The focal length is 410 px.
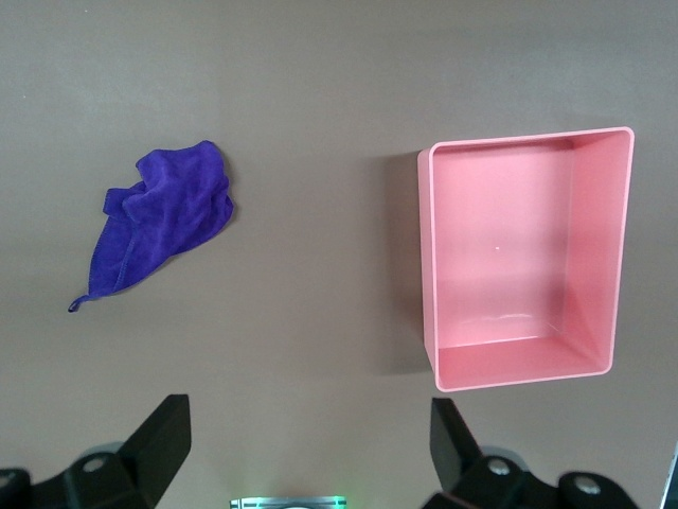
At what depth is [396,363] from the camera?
0.640m

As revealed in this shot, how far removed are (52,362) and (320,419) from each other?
0.416m

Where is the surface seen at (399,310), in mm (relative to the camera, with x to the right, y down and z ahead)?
(88, 81, 618)

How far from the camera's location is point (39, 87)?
0.516 m

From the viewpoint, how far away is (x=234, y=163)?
55.3 centimetres

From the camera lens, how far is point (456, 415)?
13.3 cm

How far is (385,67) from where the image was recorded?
0.532 meters

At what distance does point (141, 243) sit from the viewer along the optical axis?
0.548m

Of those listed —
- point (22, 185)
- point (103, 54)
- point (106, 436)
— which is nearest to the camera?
point (103, 54)

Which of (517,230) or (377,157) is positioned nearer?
(377,157)

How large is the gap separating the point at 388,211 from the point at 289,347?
0.252 metres

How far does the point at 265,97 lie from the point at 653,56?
0.522 metres

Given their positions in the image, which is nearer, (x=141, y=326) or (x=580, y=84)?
(x=580, y=84)

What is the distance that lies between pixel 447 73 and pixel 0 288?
0.689 metres

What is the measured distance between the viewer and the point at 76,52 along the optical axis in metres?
0.508

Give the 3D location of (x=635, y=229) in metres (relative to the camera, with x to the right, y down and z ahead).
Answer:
(0.438, -0.040, 0.606)

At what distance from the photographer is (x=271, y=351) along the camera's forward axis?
625mm
